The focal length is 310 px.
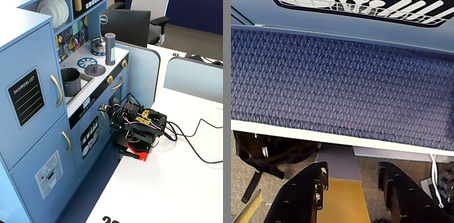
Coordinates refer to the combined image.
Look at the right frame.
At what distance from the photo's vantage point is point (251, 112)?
1.033 feet

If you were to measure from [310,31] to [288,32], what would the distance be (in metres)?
0.023

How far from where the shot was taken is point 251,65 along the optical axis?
306 millimetres

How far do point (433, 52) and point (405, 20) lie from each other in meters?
0.091

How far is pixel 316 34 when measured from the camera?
0.303 metres

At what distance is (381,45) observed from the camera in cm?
30.8

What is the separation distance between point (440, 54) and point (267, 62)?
178mm

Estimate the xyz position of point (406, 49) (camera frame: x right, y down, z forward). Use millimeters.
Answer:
(65, -64, 309)

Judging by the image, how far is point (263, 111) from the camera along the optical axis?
0.315m

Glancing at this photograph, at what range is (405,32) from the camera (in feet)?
0.868

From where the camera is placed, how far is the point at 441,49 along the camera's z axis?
30.6cm

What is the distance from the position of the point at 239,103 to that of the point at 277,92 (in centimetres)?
4.1

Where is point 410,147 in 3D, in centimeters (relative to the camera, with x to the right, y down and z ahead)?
(7.4, 3.9, 32.8)

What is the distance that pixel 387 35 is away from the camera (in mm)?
283
